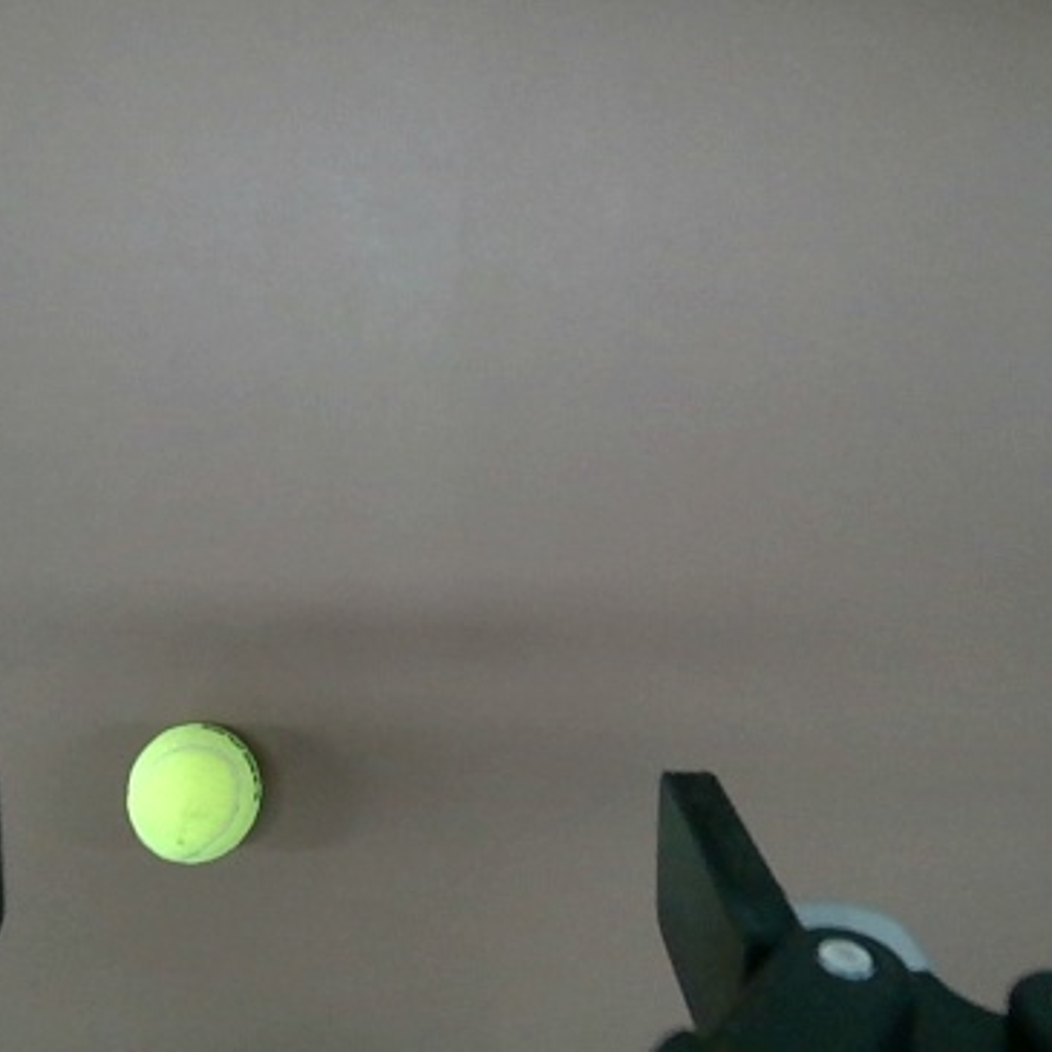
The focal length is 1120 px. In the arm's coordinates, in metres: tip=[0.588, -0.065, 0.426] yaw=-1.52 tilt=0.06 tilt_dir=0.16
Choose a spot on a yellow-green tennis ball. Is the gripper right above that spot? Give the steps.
Yellow-green tennis ball: at (194, 791)
Spot straight below the gripper: (391, 468)
Offset right in the picture ≈ -0.099 m
Offset up in the picture ≈ -0.151 m
Picture right, in the arm's axes = (cos(yaw), sin(yaw)) = (cos(-1.52), sin(-1.52)) = (0.051, -0.999)
Picture up, in the arm's axes = (-sin(yaw), cos(yaw)) = (0.999, 0.051)
Move = offset right · picture right + offset up · picture up = -0.099 · (0.051, -0.999) + (-0.151) · (0.999, 0.051) = (-0.156, 0.091) m
Goal = tip + move = (0.588, -0.065) + (-0.156, 0.091) = (0.432, 0.026) m
Length of the move = √((-0.156)² + 0.091²) = 0.181 m
Lined up (within 0.02 m)? 0.181 ≥ 0.02, so no
